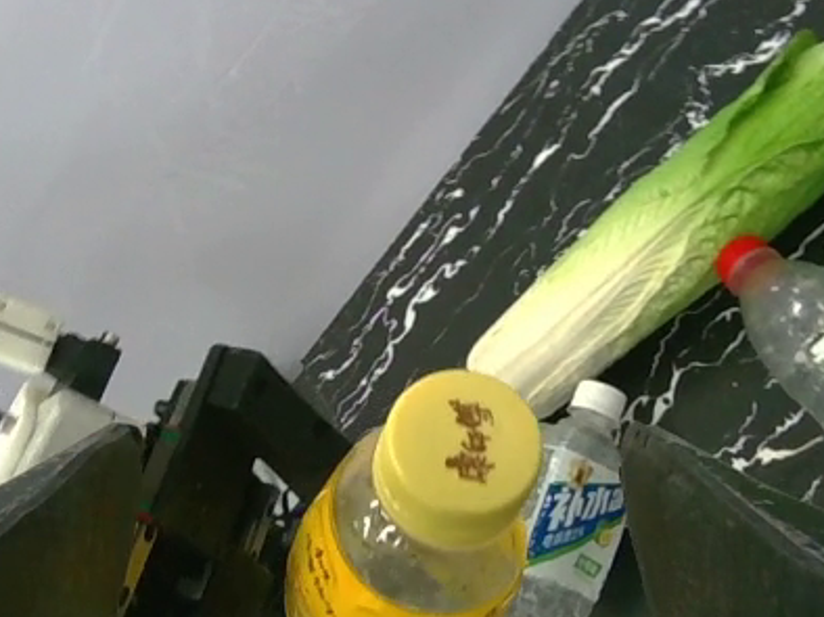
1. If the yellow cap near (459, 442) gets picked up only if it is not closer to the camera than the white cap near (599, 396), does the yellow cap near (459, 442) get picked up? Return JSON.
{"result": "no"}
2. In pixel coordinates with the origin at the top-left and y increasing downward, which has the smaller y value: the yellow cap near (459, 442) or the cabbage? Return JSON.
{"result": "the cabbage"}
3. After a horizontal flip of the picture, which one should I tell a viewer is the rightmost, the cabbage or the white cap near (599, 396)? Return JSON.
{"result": "the white cap"}
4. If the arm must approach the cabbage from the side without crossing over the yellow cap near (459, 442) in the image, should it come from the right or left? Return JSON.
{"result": "right"}
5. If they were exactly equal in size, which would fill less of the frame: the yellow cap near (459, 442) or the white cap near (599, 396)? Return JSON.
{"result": "the white cap"}
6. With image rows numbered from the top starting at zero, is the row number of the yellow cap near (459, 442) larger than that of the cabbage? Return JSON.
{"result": "yes"}
